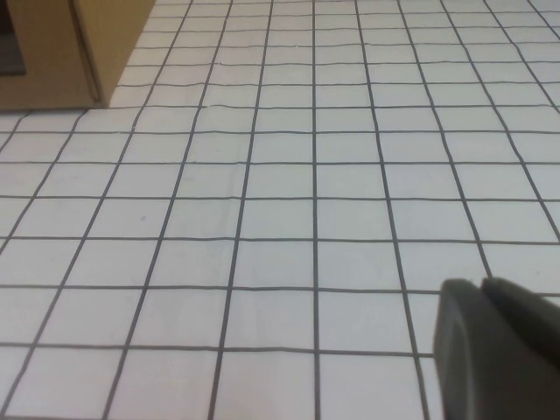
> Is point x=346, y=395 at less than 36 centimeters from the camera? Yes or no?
Yes
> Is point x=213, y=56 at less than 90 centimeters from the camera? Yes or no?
Yes
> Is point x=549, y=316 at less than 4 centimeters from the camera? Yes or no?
No
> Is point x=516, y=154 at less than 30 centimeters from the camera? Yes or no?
No
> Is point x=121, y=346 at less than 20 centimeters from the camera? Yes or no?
No
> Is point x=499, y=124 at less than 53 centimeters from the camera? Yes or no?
Yes
